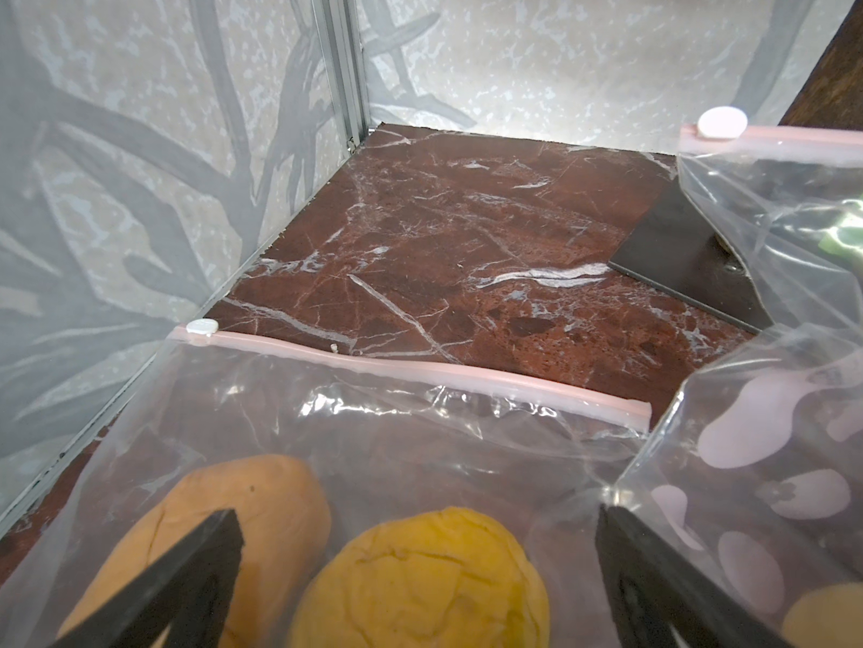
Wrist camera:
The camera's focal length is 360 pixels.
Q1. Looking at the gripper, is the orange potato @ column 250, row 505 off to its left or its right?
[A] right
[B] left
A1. [B]

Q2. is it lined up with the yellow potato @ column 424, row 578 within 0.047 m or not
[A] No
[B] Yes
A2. [B]

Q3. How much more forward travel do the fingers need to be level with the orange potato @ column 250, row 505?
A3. 1.8 cm.

